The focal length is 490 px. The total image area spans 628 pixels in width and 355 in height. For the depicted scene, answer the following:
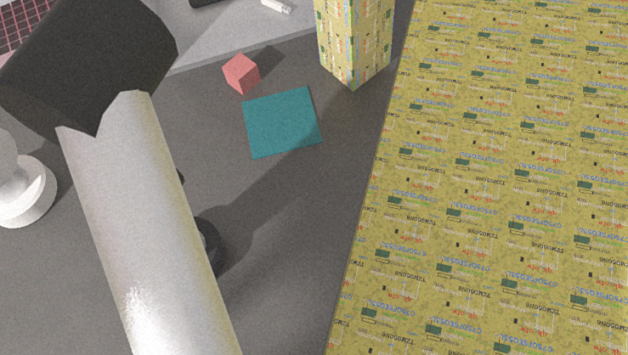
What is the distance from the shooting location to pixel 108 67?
22.0 cm

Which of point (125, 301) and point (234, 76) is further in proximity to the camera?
point (234, 76)

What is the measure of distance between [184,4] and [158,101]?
0.179 meters

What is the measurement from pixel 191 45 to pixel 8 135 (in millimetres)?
286

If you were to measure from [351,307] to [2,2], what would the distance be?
3.135 feet

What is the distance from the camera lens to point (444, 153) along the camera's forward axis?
1383 mm

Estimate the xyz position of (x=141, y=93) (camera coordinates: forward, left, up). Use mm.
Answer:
(236, 83, 40)

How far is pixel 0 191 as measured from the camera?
1.923 feet

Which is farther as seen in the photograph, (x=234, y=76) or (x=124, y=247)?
(x=234, y=76)

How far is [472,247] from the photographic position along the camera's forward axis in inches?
49.39

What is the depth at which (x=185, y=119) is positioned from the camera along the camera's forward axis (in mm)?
688

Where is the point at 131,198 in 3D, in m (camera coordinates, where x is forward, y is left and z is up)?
(0.217, 0.081, -0.009)

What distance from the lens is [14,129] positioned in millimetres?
707

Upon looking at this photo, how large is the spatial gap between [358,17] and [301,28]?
17.8 centimetres

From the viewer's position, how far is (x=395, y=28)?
728mm

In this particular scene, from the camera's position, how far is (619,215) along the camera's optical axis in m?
1.261

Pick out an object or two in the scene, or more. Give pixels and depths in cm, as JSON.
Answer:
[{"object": "plug", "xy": [275, 4], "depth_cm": 74.1}, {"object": "cube", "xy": [241, 73], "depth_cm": 67.1}, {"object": "tile", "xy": [280, 122], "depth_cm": 66.7}]
